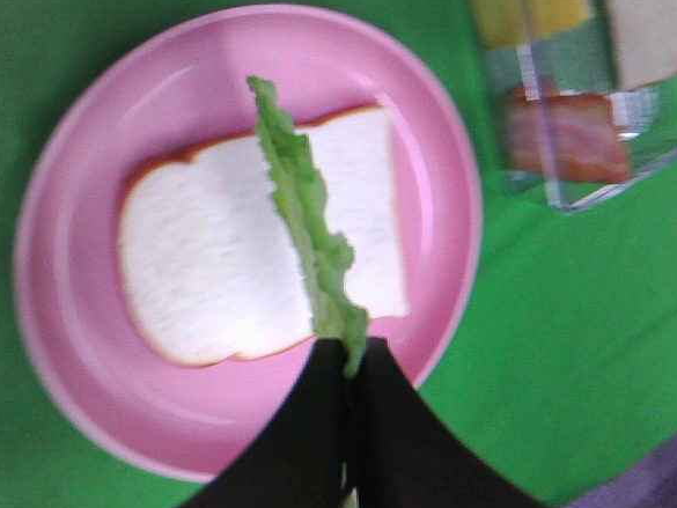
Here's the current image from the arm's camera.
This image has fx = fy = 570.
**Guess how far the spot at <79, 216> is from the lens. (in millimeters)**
238 millimeters, roughly.

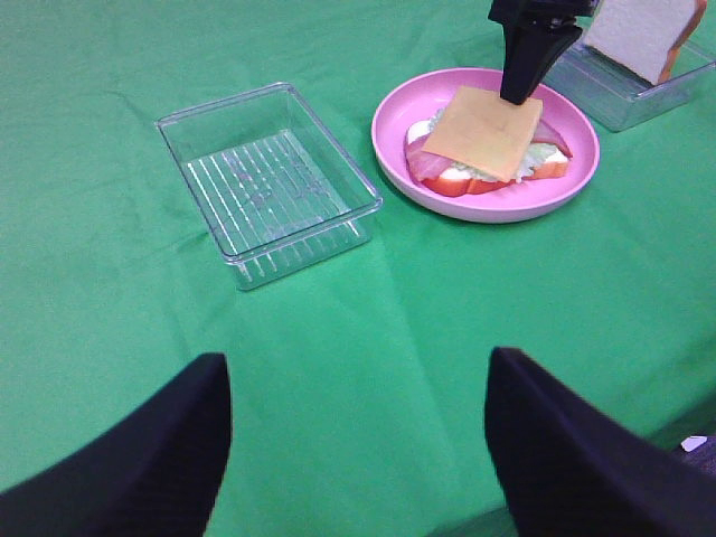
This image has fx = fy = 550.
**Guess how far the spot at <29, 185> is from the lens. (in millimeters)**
516 millimeters, roughly.

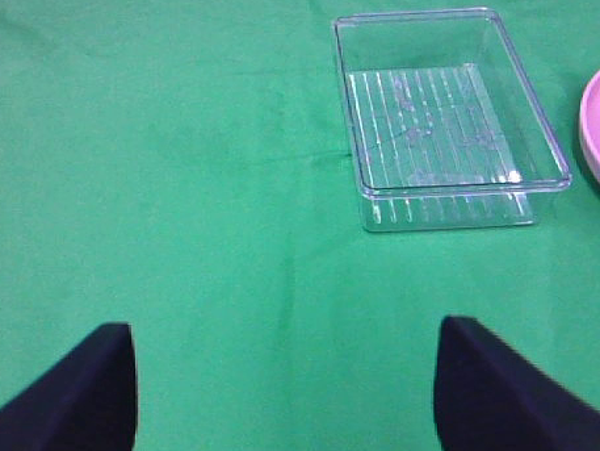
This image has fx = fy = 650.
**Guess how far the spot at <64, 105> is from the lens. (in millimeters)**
523 millimeters, roughly.

